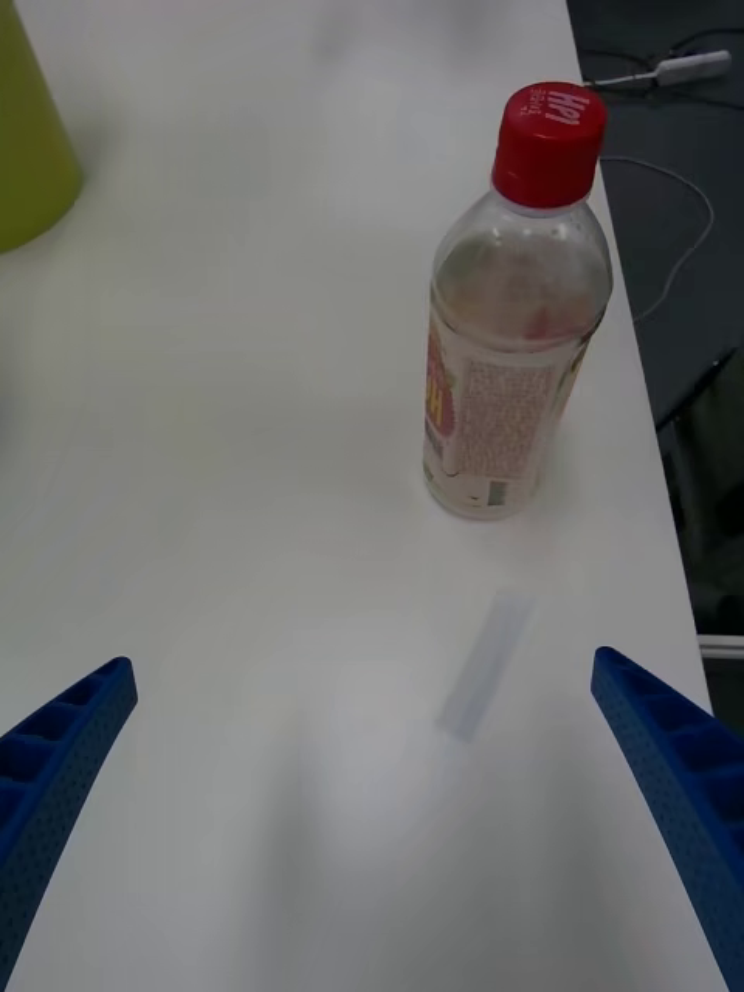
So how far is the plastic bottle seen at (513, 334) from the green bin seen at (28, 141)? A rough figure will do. 0.42 m.
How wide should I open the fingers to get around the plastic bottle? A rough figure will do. 0.06 m.
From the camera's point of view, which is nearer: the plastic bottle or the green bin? The plastic bottle.
